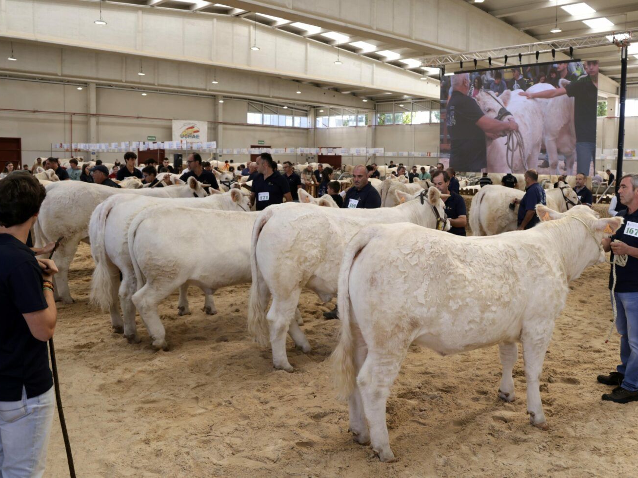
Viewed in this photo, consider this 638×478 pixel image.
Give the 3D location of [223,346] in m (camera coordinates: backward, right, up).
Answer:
(-5.81, -1.04, -1.17)

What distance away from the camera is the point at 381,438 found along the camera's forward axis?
3.49 m

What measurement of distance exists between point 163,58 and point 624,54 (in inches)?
569

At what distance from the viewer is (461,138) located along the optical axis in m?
15.3

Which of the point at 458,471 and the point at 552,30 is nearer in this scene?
the point at 458,471

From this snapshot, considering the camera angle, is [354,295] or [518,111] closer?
[354,295]

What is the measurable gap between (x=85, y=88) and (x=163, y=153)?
6.55 meters

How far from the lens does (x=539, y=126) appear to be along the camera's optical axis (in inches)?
547

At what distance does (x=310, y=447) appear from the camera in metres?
3.74

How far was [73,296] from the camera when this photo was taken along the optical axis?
7975mm

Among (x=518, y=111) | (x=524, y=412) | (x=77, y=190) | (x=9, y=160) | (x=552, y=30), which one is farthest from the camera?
(x=9, y=160)

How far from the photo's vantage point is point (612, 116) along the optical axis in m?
30.0

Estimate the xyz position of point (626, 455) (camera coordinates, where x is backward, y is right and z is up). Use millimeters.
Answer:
(-3676, 2102, -1481)

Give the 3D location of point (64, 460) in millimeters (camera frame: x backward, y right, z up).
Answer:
(-3548, -1698, -1482)

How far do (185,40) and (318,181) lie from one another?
24.9ft

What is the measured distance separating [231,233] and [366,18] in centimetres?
892

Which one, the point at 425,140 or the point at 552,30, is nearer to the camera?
the point at 552,30

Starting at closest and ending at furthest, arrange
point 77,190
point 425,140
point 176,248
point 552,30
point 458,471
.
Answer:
point 458,471 → point 176,248 → point 77,190 → point 552,30 → point 425,140

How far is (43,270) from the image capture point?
240cm

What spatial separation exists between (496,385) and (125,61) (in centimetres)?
2472

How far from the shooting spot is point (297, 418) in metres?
4.18

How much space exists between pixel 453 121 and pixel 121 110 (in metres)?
21.3

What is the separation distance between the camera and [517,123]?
46.6ft
